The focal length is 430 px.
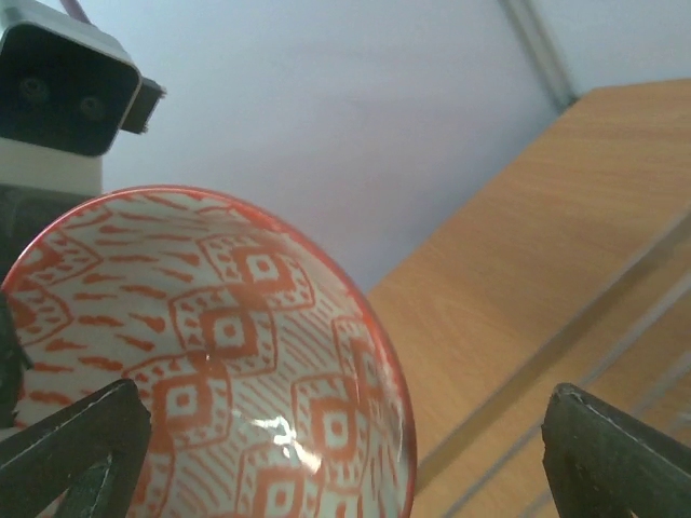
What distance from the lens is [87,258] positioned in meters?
0.114

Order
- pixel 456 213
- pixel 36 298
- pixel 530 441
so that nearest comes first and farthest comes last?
pixel 36 298 < pixel 530 441 < pixel 456 213

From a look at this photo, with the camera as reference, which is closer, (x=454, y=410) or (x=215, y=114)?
(x=454, y=410)

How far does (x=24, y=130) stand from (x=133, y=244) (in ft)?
0.234

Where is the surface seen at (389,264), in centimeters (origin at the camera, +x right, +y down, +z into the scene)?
(6.8, 1.3, 62.4)

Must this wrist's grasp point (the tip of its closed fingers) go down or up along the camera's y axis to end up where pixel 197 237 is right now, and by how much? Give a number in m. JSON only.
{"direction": "up", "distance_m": 0.039}

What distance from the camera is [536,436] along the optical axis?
0.281m

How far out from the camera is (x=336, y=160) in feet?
1.844

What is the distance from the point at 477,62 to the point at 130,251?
0.576 metres

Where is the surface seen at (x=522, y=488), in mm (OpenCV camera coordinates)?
(113, 146, 263)

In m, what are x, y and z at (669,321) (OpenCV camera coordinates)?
(0.217, 0.043, 0.278)

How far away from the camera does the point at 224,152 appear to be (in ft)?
1.725

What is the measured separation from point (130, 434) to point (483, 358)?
12.61 inches

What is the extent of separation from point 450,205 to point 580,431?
563 mm

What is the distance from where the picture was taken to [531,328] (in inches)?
13.68

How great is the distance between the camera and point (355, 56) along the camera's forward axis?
0.530m

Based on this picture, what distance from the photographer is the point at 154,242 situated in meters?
0.114

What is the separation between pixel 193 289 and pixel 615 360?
11.16 inches

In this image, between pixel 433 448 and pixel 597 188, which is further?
pixel 597 188

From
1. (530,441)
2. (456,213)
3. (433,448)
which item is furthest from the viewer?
(456,213)

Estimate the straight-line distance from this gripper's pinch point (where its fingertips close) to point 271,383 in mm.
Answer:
47

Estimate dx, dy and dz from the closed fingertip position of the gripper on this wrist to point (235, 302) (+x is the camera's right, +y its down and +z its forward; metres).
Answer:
(-0.033, -0.020, 0.033)

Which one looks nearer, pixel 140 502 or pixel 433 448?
pixel 140 502

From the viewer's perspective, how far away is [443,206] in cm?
61.7

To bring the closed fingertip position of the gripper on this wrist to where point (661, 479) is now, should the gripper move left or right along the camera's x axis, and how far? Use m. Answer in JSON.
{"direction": "right", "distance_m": 0.045}

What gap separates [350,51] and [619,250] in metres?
0.378

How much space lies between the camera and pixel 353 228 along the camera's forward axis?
594 mm
